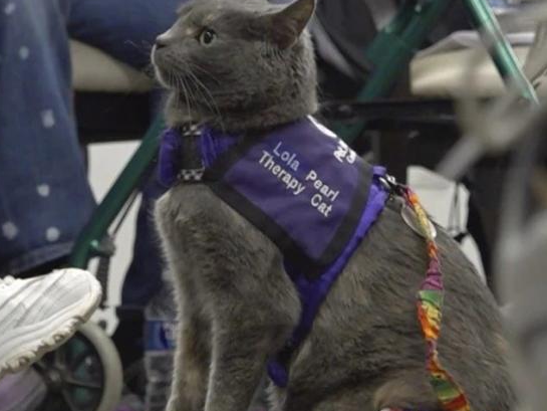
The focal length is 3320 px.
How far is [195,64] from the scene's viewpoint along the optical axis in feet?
12.6

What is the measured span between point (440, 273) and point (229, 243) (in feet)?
0.75

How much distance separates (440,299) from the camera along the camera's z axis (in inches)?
139

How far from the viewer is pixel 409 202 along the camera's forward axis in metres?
3.64

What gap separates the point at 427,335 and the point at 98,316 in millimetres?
3027

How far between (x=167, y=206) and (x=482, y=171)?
219cm

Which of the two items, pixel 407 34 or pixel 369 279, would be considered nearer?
pixel 369 279

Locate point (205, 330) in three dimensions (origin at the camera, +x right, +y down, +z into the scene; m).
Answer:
(-0.08, 0.14, 3.79)

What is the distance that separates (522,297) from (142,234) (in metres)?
4.30

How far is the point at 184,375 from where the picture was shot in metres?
3.79

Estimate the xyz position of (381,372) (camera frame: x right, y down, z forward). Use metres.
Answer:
(0.12, 0.18, 3.55)

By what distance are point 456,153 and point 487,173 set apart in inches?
180

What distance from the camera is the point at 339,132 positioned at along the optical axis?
16.5 ft

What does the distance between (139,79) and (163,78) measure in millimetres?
1129

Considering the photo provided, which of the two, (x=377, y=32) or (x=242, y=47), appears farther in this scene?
(x=377, y=32)

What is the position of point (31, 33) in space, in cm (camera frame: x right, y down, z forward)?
(-33, -24, 456)

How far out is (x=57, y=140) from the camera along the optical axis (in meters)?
4.61

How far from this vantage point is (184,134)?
3735 mm

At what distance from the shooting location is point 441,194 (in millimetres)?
8093

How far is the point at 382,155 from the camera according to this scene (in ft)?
19.4

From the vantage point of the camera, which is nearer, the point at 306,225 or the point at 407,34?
the point at 306,225
